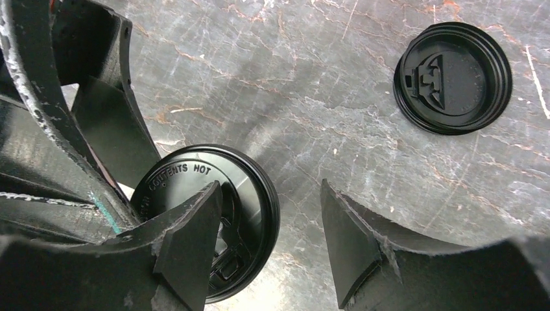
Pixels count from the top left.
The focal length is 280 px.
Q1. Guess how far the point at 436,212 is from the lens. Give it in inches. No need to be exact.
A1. 10 in

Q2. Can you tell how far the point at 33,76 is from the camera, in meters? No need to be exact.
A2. 0.09 m

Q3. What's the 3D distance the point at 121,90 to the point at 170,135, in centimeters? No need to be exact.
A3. 12 cm

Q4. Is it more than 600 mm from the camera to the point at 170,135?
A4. no

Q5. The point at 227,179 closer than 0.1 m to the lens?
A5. no

